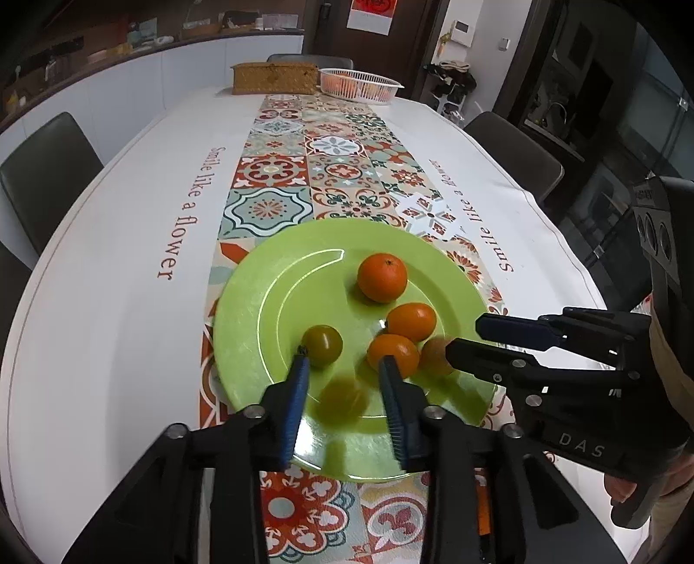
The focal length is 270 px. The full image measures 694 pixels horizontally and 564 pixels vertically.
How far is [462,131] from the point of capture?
25.27 inches

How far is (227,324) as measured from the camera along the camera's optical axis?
16.9cm

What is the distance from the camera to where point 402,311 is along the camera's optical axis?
0.613ft

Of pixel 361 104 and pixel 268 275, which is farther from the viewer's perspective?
pixel 361 104

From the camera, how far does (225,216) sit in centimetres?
25.9

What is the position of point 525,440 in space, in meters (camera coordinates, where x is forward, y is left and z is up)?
(0.056, -0.053, -0.043)

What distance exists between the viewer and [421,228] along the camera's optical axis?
0.981 ft

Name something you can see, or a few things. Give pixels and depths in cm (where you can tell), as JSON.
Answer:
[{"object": "round lime-green plate", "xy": [260, 303], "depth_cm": 18.8}, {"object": "white-clothed counter", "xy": [108, 282]}]

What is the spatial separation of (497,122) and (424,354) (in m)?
0.763

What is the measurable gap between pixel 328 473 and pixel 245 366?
0.083 metres

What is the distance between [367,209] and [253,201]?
0.437 ft

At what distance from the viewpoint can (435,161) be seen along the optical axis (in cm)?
44.1

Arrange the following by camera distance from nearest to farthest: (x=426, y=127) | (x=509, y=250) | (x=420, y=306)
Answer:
(x=420, y=306)
(x=509, y=250)
(x=426, y=127)

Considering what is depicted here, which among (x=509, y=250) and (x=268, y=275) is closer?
(x=268, y=275)

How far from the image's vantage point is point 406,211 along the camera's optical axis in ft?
1.025

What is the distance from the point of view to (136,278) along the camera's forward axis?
0.196m

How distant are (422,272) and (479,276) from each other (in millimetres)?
86

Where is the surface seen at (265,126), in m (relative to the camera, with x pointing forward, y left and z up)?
(0.426, 0.152, 0.326)
